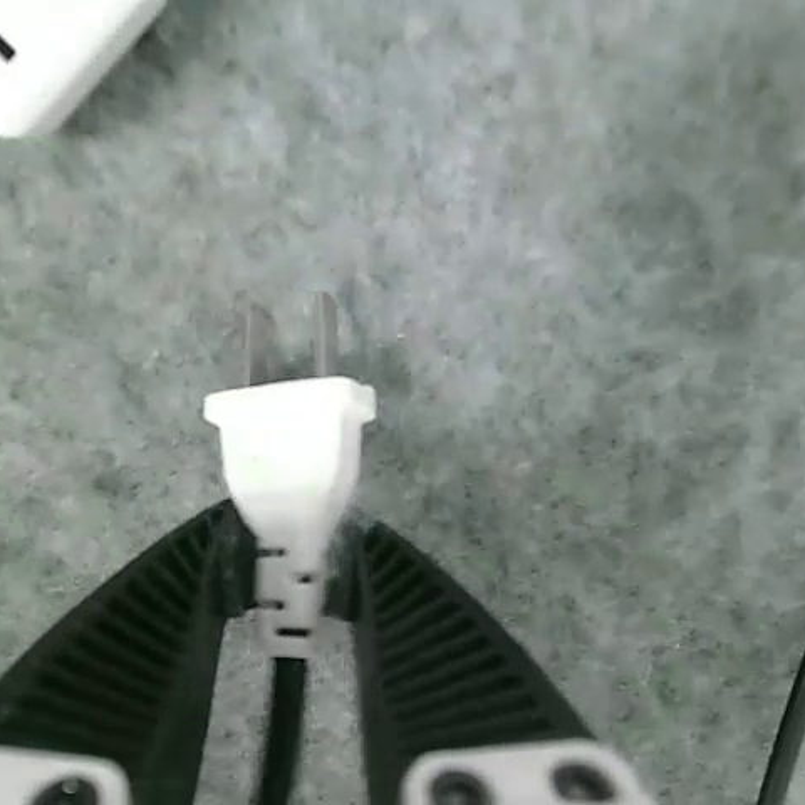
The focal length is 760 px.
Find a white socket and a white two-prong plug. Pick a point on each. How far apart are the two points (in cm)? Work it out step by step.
White socket: pixel (17, 51), depth ≈ 9.9 cm
White two-prong plug: pixel (287, 440), depth ≈ 11.7 cm
Difference in the image plane ≈ 6.2 cm
Depth difference = 11.7 − 9.9 = 1.8 cm
Distance = √(difference in the image plane² + depth difference²) = √(6.2² + 1.8²) = 6.5 cm
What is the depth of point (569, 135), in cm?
12.0
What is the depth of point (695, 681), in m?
0.165
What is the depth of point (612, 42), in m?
0.116
